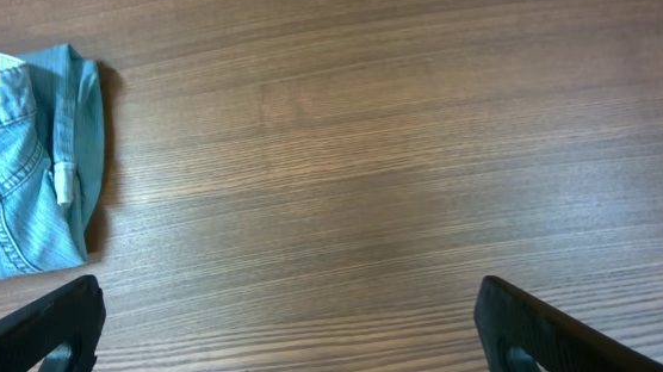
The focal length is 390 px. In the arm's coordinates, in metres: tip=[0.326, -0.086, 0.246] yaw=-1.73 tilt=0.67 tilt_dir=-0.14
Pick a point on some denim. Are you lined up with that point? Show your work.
Denim: pixel (7, 116)
Where the gripper would land, going straight down: (294, 258)
Error right in the picture: about -0.218 m
Error up in the picture: about 0.103 m
Picture right, in the arm's axes = (cos(yaw), sin(yaw)) = (cos(-1.73), sin(-1.73)) = (-0.159, -0.987)
Picture up, in the arm's axes = (-sin(yaw), cos(yaw)) = (0.987, -0.159)
Move = error right * picture right + error up * picture up = -0.218 * (-0.159, -0.987) + 0.103 * (0.987, -0.159) = (0.136, 0.199) m
New position = tip + move = (0.326, -0.086) + (0.136, 0.199) = (0.462, 0.113) m
Distance to move = sqrt(0.136^2 + 0.199^2) = 0.241 m
Lined up (within 0.02 m)? 0.241 >= 0.02, so no
